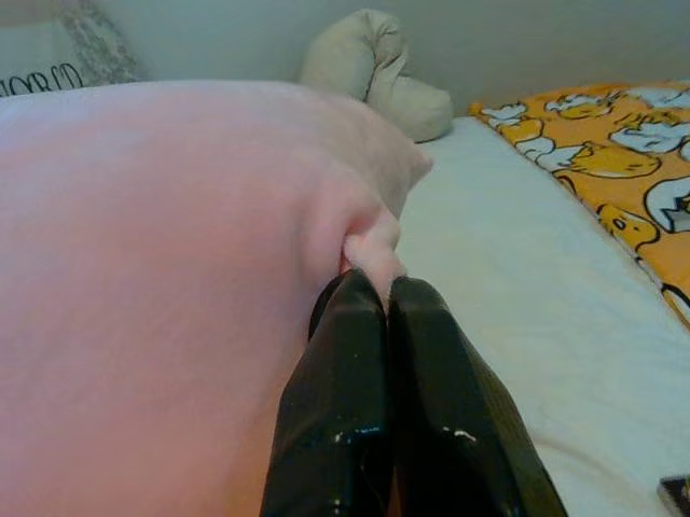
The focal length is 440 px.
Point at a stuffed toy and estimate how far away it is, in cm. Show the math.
Position in the image: (372, 69)
Edges: (318, 35), (452, 103)
Size in pixels = √((452 - 318)² + (103 - 35)²) = 150 px
Physical size ≈ 34.2 cm
Distance from the camera = focal length · physical size / size in pixels = 440 · 34.2 / 150 = 100.3 cm
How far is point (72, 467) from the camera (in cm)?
7.7
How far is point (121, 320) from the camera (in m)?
0.089
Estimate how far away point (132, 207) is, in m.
0.105
